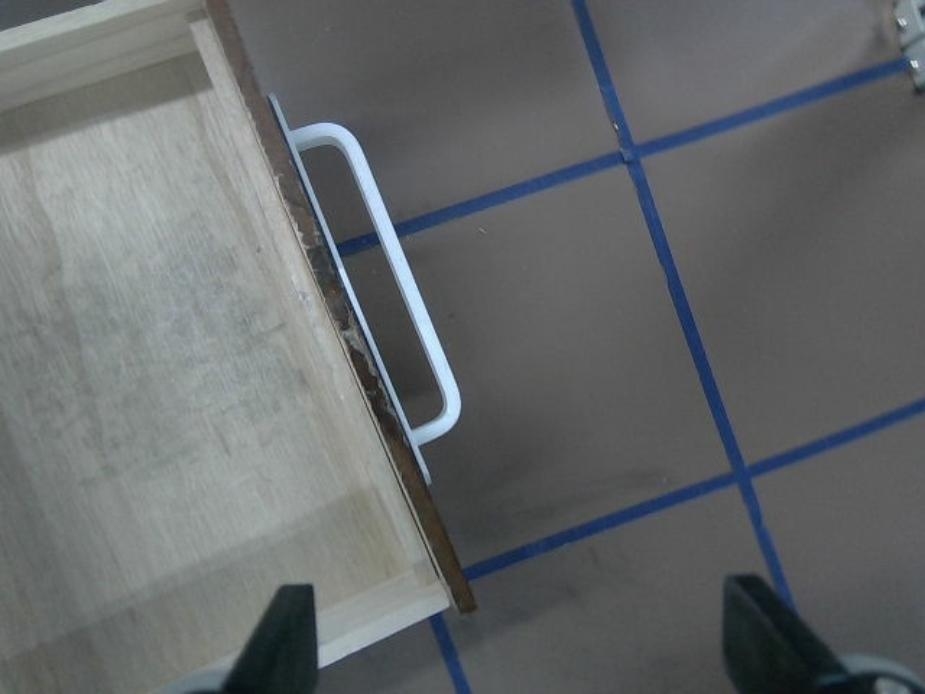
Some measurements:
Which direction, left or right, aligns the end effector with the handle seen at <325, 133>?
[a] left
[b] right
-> a
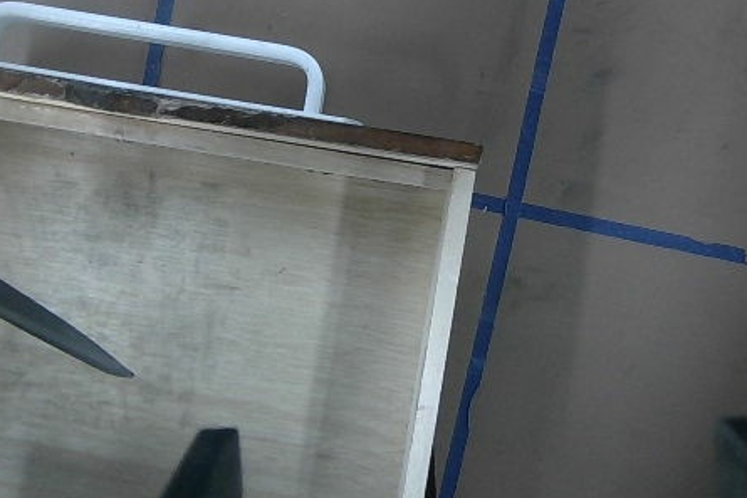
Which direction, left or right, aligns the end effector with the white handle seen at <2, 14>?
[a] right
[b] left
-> b
